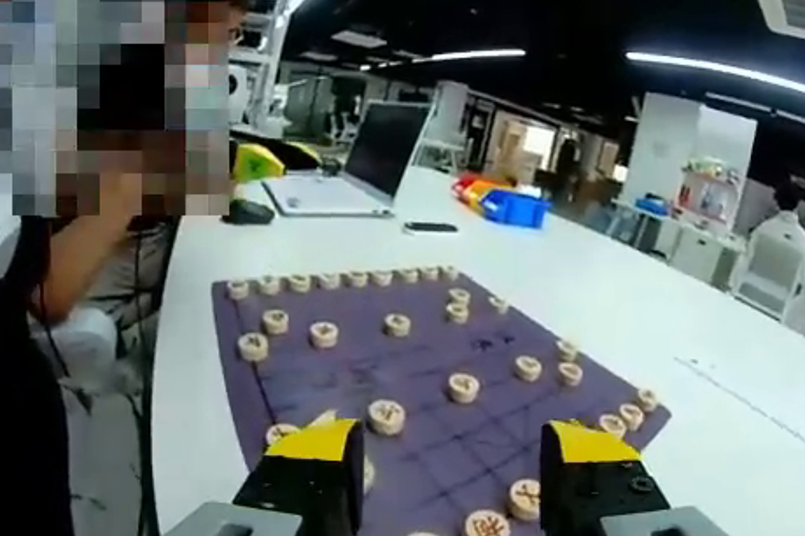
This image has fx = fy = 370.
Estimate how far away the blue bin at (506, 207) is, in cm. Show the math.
Physical span ≈ 17.9 cm
Edges: (481, 200), (542, 216)
Apparent span = √((542 − 481)² + (216 − 200)²) = 63 px
Distance = focal length × physical span ÷ apparent span = 370 × 17.9 ÷ 63 = 105.1 cm
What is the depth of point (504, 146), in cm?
567.8
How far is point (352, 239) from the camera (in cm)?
62.4
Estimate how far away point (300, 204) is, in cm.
72.5
